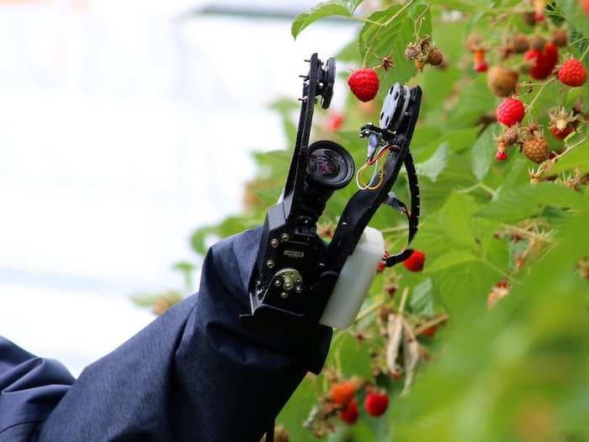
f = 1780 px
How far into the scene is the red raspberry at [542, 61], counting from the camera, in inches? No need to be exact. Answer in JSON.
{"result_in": 46}
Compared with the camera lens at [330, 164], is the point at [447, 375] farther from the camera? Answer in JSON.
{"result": false}
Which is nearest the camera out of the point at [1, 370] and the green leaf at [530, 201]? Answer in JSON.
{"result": "green leaf at [530, 201]"}
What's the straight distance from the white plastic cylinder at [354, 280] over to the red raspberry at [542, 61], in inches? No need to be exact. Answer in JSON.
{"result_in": 8}
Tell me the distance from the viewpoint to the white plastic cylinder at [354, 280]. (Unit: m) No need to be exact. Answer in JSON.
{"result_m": 1.22}
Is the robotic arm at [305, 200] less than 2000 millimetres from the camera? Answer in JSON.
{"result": true}
